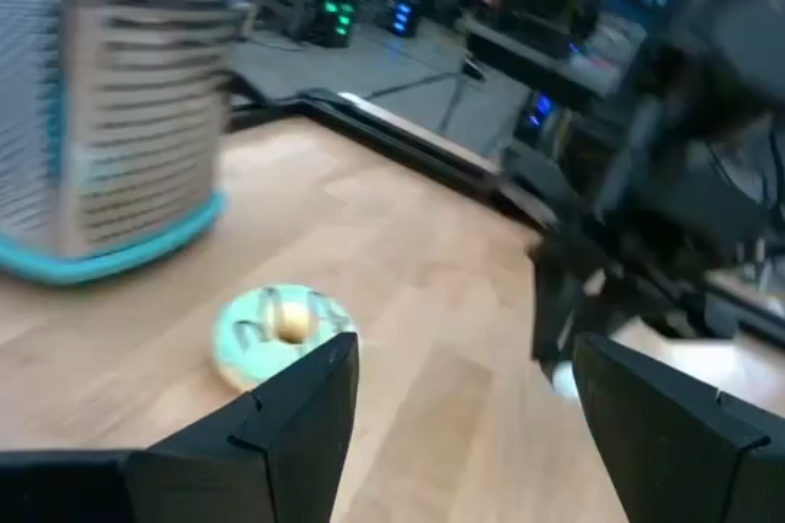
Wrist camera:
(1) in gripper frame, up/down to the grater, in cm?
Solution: up by 5.3
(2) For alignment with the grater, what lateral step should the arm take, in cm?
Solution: left by 16.4
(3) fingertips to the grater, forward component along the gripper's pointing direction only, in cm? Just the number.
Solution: 13.2
